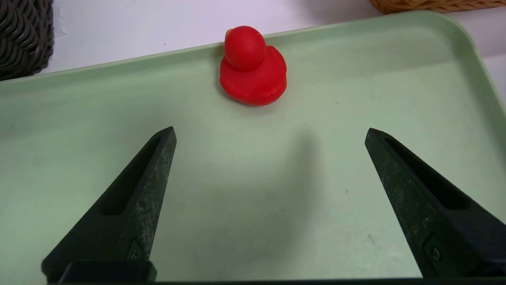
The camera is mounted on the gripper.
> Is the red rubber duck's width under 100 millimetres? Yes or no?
Yes.
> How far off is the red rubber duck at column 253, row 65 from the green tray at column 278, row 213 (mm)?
97
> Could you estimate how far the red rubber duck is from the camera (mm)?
166
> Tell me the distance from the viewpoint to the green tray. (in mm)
167
